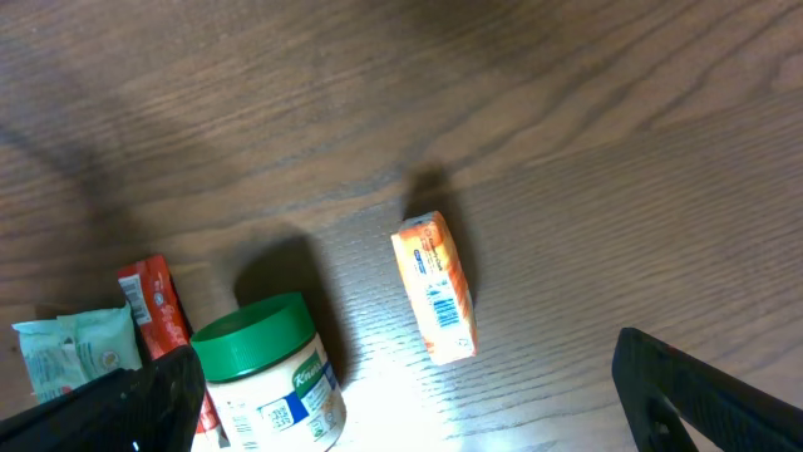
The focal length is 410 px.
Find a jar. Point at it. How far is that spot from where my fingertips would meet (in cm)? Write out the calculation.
Where the fingertips would meet: at (396, 373), depth: about 9.5 cm
Jar: at (271, 383), depth: about 20.9 cm
Ahead = object depth - fingertip depth = 20.9 - 9.5 = 11.4 cm
Right of the fingertips: about -6.5 cm
Down from the fingertips: about 4.7 cm
Total distance = sqrt(ahead^2 + right^2 + down^2) = sqrt(11.4^2 + (-6.5)^2 + 4.7^2) = 13.9 cm
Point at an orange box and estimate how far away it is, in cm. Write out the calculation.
Pixel: (428, 259)
Edges: (409, 297), (464, 280)
Span in the image = sqrt((464 - 409)^2 + (297 - 280)^2) = 58 px
Real span: about 3.1 cm
Distance from the camera = focal length * real span / span in the image = 410 * 3.1 / 58 = 21.9 cm
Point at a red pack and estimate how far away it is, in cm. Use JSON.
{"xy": [146, 283], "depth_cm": 26.6}
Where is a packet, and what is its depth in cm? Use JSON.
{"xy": [79, 345], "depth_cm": 26.1}
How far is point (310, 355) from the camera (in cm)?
22.3
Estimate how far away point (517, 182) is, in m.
0.250
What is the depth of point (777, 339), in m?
0.251
